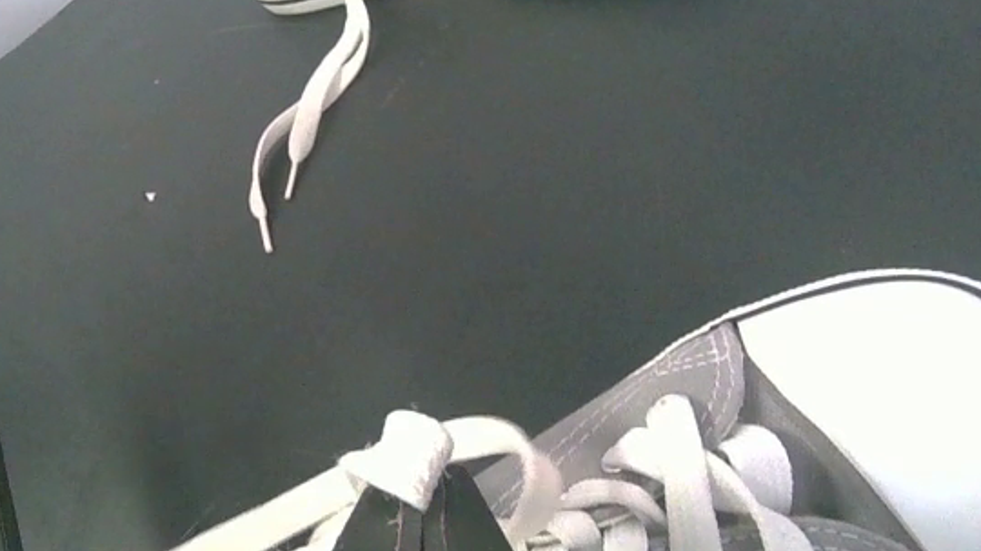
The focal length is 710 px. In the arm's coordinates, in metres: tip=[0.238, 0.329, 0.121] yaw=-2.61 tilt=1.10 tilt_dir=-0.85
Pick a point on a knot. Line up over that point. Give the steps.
Knot: at (406, 462)
Where the gripper would land: (422, 502)
Error right in the image: about 0.002 m
Error up in the image: about 0.002 m
Image right, in the arm's axes = (cos(yaw), sin(yaw)) = (cos(-2.61), sin(-2.61)) = (-0.862, -0.507)
Image up, in the arm's axes = (-sin(yaw), cos(yaw)) = (0.507, -0.862)
Move = error right * image right + error up * image up = 0.002 * (-0.862, -0.507) + 0.002 * (0.507, -0.862) = (-0.001, -0.003) m
Target = tip + move = (0.238, 0.329) + (-0.001, -0.003) = (0.237, 0.326) m
Distance to move = sqrt((-0.001)^2 + (-0.003)^2) = 0.003 m
Lined up before moving (within 0.02 m)? 0.003 < 0.02, so yes
